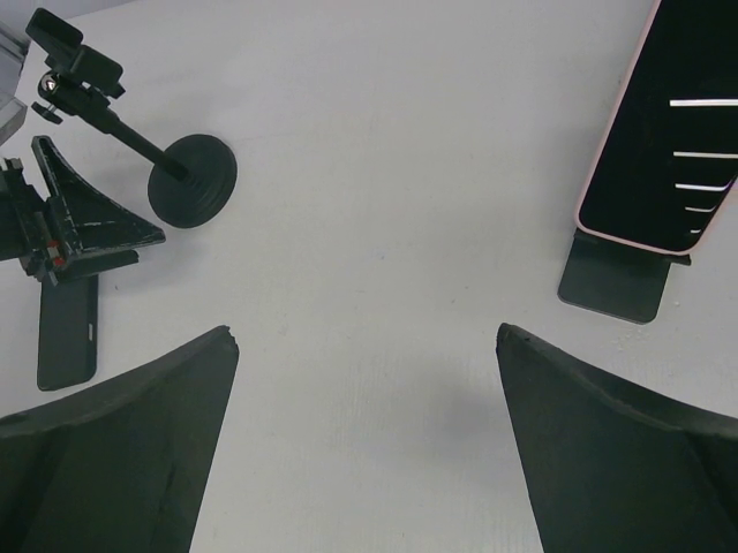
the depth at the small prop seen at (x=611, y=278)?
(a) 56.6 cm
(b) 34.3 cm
b
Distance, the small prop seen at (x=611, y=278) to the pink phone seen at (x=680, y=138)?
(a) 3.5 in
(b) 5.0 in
b
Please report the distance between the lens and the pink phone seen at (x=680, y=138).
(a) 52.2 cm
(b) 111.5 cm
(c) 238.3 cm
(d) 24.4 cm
d
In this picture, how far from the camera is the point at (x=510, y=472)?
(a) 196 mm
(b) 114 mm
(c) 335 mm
c
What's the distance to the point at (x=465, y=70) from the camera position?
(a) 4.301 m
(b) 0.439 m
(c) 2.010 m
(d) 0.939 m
b
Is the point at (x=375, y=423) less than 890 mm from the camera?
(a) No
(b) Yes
b
